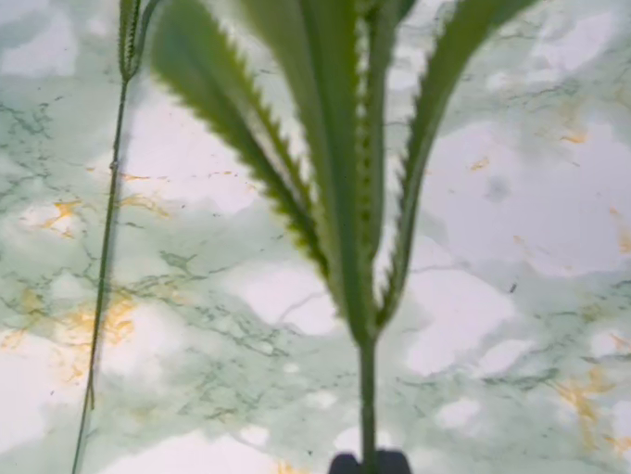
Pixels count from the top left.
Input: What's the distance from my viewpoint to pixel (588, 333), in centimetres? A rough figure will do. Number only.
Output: 24
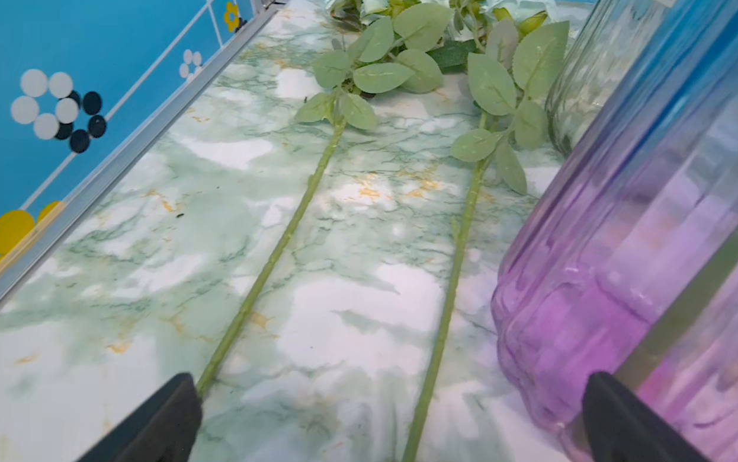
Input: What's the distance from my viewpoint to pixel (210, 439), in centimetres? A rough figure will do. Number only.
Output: 18
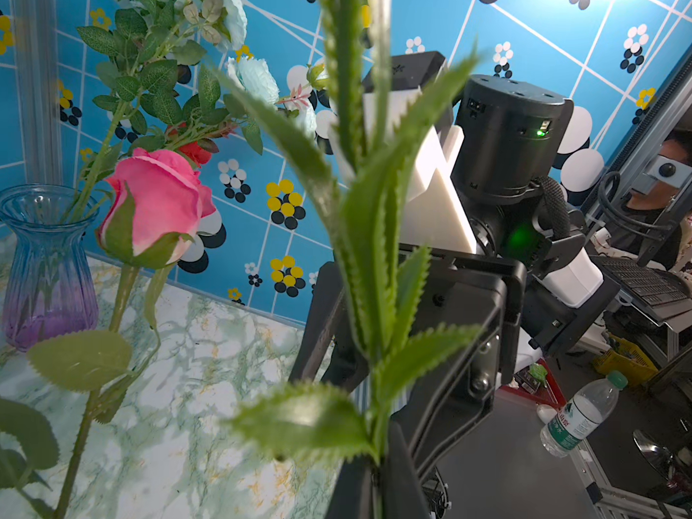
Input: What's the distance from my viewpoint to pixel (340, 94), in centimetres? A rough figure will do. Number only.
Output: 7
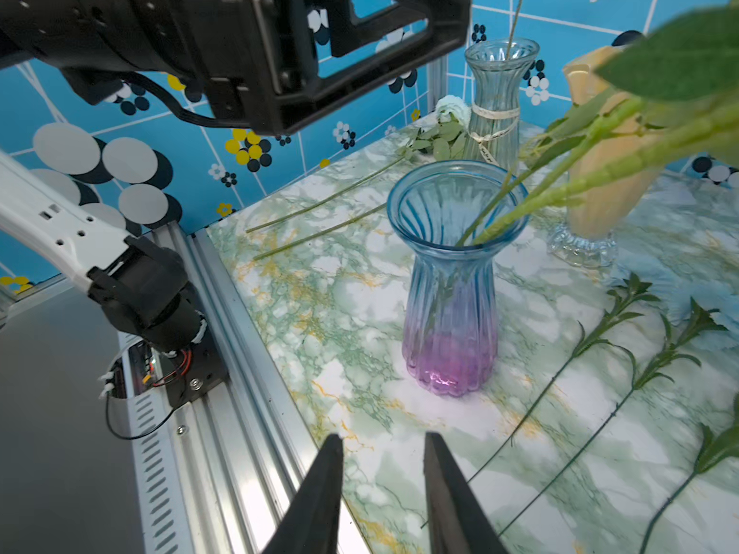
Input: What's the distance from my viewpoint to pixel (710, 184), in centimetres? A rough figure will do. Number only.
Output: 51
